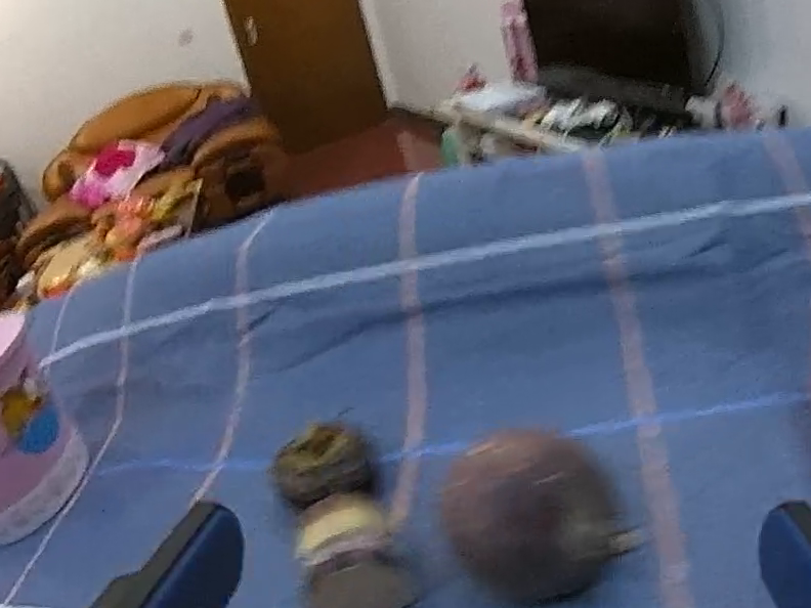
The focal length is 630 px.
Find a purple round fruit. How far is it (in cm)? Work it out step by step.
Position in the image: (529, 514)
Edge pixels: (462, 561), (600, 469)
Size in the image = sqrt((600 - 462)**2 + (561 - 469)**2) = 166 px
Real size ~ 4.4 cm
Depth = focal length * real size / size in the image = 630 * 4.4 / 166 = 16.7 cm
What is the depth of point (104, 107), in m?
3.292
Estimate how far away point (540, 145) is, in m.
1.721
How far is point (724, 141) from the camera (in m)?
0.276
